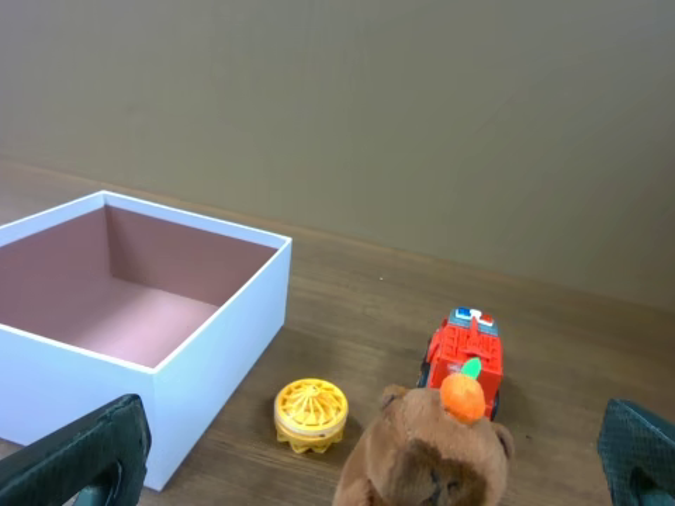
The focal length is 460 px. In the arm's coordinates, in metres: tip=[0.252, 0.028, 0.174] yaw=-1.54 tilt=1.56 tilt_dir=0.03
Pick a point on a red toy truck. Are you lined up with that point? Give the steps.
Red toy truck: pixel (467, 353)
Going straight down, the gripper lands: below the image
Gap right in the image ≈ 0.086 m
Gap up in the image ≈ 0.197 m
Image right, in the arm's axes = (cos(yaw), sin(yaw)) = (cos(-1.54), sin(-1.54)) = (0.031, -1.000)
Image up, in the arm's axes = (-sin(yaw), cos(yaw)) = (1.000, 0.031)
Move = gap right * image right + gap up * image up = 0.086 * (0.031, -1.000) + 0.197 * (1.000, 0.031) = (0.200, -0.080) m
Goal = tip + move = (0.252, 0.028) + (0.200, -0.080) = (0.452, -0.052) m
Length of the move = sqrt(0.200^2 + (-0.080)^2) = 0.215 m
Lined up (within 0.02 m)? 0.215 >= 0.02, so no
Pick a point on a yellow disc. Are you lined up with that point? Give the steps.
Yellow disc: pixel (310, 412)
Going straight down, the gripper lands: below the image
Gap right in the image ≈ -0.019 m
Gap up in the image ≈ 0.165 m
Image right, in the arm's axes = (cos(yaw), sin(yaw)) = (cos(-1.54), sin(-1.54)) = (0.031, -1.000)
Image up, in the arm's axes = (-sin(yaw), cos(yaw)) = (1.000, 0.031)
Move = gap right * image right + gap up * image up = -0.019 * (0.031, -1.000) + 0.165 * (1.000, 0.031) = (0.164, 0.024) m
Goal = tip + move = (0.252, 0.028) + (0.164, 0.024) = (0.416, 0.052) m
Length of the move = sqrt(0.164^2 + 0.024^2) = 0.166 m
Lined up (within 0.02 m)? 0.166 >= 0.02, so no
